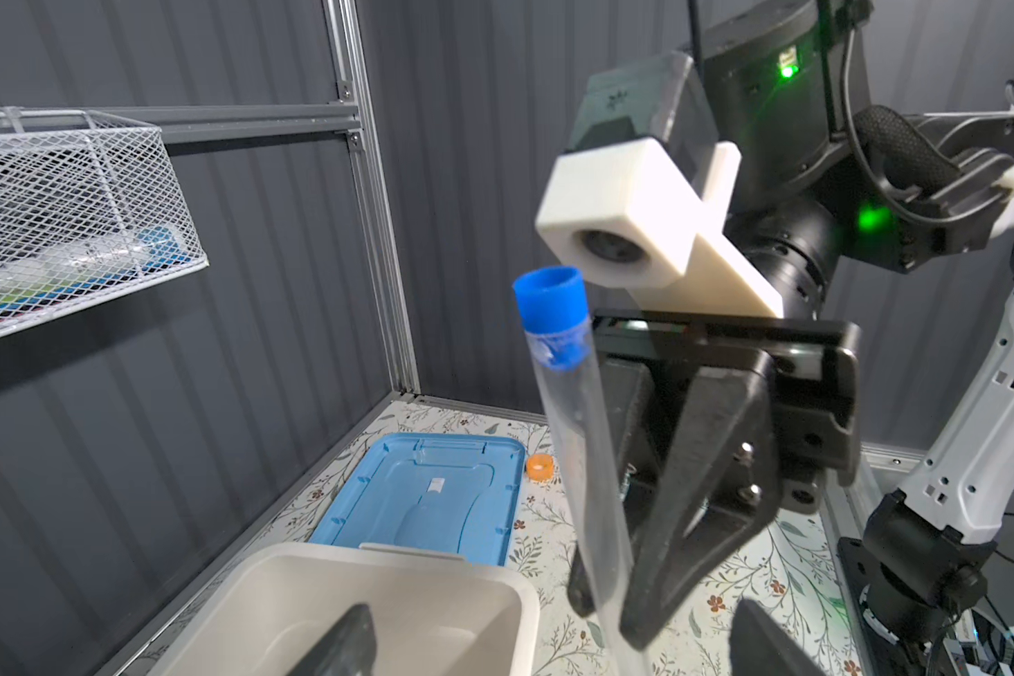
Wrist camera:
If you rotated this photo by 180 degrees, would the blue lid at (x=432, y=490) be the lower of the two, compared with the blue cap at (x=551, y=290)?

no

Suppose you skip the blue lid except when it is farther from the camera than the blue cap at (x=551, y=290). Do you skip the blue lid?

no

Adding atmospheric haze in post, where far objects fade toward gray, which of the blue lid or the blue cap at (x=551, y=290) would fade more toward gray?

the blue lid

